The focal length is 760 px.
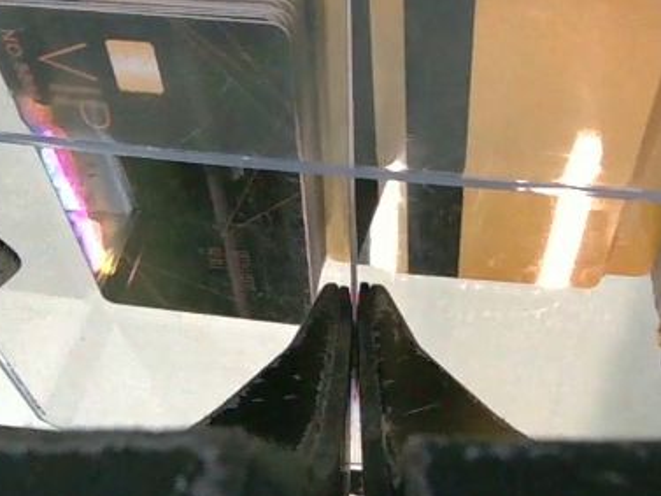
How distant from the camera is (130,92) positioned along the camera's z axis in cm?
13.3

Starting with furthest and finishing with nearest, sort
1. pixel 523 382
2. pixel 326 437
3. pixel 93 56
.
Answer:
pixel 523 382
pixel 93 56
pixel 326 437

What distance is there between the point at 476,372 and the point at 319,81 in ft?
0.45

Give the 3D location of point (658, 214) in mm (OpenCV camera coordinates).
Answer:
(76, -8, 172)

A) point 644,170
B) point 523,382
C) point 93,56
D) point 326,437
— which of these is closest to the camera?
point 326,437

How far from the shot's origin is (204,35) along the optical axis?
0.401 feet

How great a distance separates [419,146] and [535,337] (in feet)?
0.31

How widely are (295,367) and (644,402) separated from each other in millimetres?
184

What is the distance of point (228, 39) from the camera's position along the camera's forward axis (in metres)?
0.12

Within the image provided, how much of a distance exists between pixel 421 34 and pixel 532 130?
0.104ft

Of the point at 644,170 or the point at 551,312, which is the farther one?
the point at 551,312

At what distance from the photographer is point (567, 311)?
0.701ft

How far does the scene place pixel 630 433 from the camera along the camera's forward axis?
26.3 cm

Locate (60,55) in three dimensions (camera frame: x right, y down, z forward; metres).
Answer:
(-0.046, -0.033, 0.129)

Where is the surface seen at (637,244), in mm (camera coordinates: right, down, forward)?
(75, -1, 180)

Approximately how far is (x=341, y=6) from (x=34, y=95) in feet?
0.19

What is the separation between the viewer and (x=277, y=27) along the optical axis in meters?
0.12

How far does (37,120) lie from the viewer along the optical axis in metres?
0.14

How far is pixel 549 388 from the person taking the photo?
0.25 m

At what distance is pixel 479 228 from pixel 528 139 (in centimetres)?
3.1

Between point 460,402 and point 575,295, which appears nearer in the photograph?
point 460,402

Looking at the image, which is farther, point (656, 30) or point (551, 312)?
point (551, 312)

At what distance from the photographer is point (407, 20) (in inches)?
5.43
